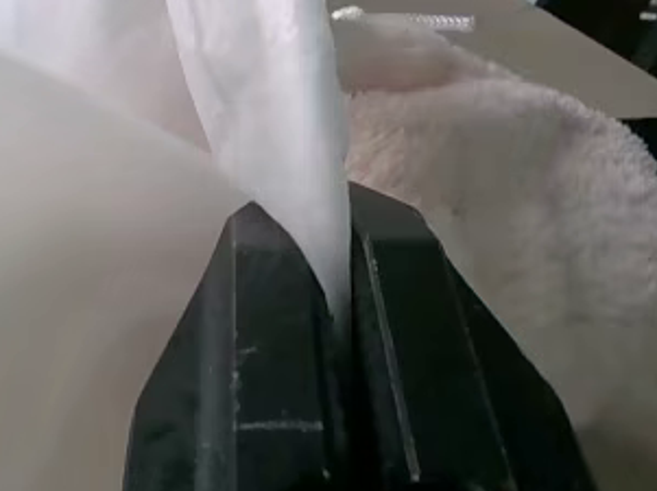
[request] depth of pixel (372, 352)
(in cm)
[reply] 6.8 centimetres.
[request] depth of pixel (383, 435)
(in cm)
[reply] 6.4 centimetres.
[request] depth of pixel (212, 184)
(in cm)
[reply] 9.5 centimetres.
[request] depth of pixel (319, 300)
(in cm)
[reply] 7.0 centimetres.
[request] depth of pixel (324, 186)
(in cm)
[reply] 8.1 centimetres.
[request] depth of pixel (236, 53)
(in cm)
[reply] 9.3 centimetres.
